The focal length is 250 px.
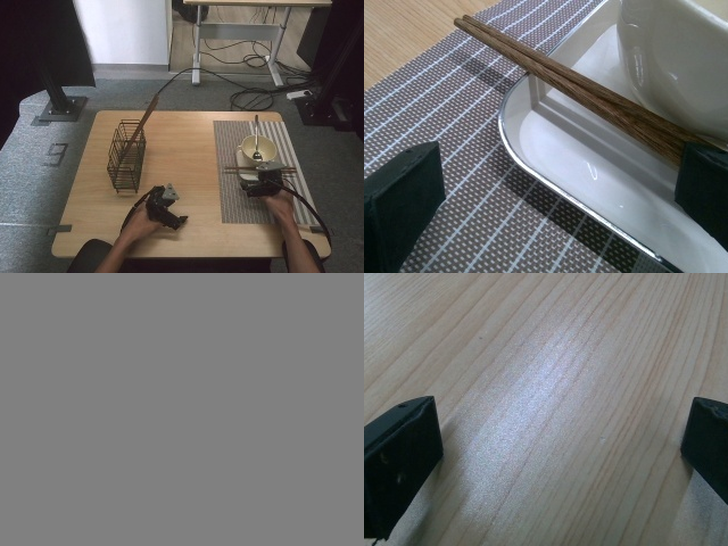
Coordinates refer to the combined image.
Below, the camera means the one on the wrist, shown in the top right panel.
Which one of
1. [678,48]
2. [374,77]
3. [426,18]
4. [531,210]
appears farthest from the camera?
[426,18]

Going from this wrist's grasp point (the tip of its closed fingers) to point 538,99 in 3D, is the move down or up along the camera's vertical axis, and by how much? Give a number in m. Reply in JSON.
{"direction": "up", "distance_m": 0.026}

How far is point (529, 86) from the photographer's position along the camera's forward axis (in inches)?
4.75

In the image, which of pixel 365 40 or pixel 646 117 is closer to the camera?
pixel 646 117

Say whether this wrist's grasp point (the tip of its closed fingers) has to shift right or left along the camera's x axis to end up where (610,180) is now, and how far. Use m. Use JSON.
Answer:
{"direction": "right", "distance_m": 0.024}

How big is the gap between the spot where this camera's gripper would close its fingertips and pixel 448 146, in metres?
0.050

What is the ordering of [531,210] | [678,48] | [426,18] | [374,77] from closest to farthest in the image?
[678,48] → [531,210] → [374,77] → [426,18]

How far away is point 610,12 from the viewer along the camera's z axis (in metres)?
0.165

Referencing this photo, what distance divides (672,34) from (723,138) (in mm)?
43

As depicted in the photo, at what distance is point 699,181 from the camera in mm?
79

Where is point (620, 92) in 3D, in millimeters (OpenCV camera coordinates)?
(41, -24, 139)

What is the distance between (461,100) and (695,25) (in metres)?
0.105

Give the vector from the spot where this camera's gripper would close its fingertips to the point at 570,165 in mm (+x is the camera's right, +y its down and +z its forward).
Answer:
(7, 7, 2)

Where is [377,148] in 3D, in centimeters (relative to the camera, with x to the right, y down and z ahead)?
(-7.8, 0.6, 11.1)

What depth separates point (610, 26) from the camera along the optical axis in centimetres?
16.8

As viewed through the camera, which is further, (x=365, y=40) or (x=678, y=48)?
(x=365, y=40)

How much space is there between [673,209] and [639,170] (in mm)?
21

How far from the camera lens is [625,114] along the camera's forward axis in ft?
0.349

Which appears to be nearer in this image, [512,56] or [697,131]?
[697,131]

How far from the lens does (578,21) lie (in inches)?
6.82

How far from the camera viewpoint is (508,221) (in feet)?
0.329

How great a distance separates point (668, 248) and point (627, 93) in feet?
0.257

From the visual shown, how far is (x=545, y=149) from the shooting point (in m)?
0.117

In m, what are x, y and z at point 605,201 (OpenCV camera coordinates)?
(0.026, 0.028, 0.107)

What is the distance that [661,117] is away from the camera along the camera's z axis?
105 mm

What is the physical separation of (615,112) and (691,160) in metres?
0.036

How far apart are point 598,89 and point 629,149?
0.034m
